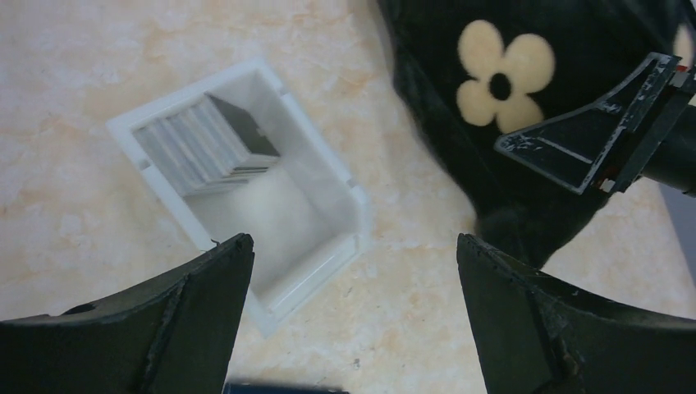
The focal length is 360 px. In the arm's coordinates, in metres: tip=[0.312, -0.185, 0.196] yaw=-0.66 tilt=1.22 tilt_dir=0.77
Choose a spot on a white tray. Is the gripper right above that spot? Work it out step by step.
White tray: at (324, 279)
Where the gripper would land: (277, 280)
Gap right in the image ≈ 0.033 m
Gap up in the image ≈ -0.001 m
Image right, in the arm's axes = (cos(yaw), sin(yaw)) = (cos(-0.66), sin(-0.66)) = (0.790, -0.613)
Image up, in the arm's axes = (-sin(yaw), cos(yaw)) = (0.613, 0.790)
Move = gap right × image right + gap up × image up = 0.033 × (0.790, -0.613) + (-0.001) × (0.613, 0.790) = (0.025, -0.021) m
Goal = tip + move = (0.312, -0.185) + (0.025, -0.021) = (0.337, -0.206) m
Length of the move = √(0.025² + (-0.021)²) = 0.033 m
Lined up (within 0.02 m)? 0.033 ≥ 0.02, so no
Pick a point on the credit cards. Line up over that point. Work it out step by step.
Credit cards: at (205, 143)
Where the gripper would land: (277, 280)
Gap right in the image ≈ -0.069 m
Gap up in the image ≈ 0.083 m
Image right, in the arm's axes = (cos(yaw), sin(yaw)) = (cos(-0.66), sin(-0.66)) = (0.790, -0.613)
Image up, in the arm's axes = (-sin(yaw), cos(yaw)) = (0.613, 0.790)
Move = gap right × image right + gap up × image up = -0.069 × (0.790, -0.613) + 0.083 × (0.613, 0.790) = (-0.004, 0.108) m
Goal = tip + move = (0.312, -0.185) + (-0.004, 0.108) = (0.308, -0.077) m
Length of the move = √((-0.004)² + 0.108²) = 0.108 m
Lined up before moving (within 0.02 m)? 0.108 ≥ 0.02, so no
